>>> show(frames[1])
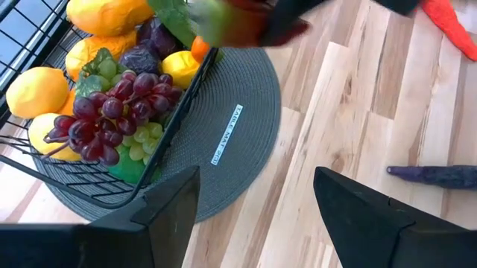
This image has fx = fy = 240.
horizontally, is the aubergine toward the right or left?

Right.

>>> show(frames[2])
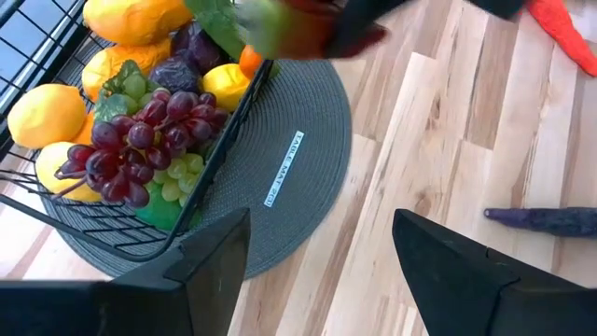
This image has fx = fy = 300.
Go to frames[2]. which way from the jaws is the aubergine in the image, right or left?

Right.

